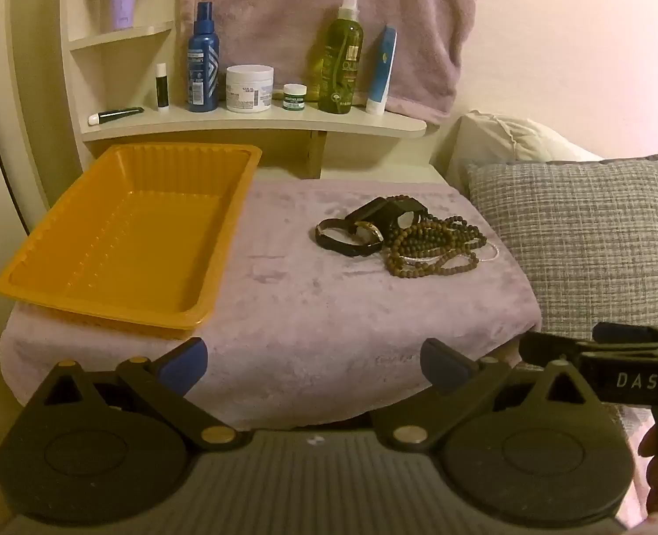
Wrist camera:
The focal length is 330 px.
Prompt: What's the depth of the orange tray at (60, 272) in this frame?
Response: around 0.245 meters

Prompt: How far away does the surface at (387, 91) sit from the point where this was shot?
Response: around 0.407 meters

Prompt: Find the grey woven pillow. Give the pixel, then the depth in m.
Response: (587, 237), 0.330 meters

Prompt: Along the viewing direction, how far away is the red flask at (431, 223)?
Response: not in frame

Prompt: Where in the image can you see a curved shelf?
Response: (367, 125)

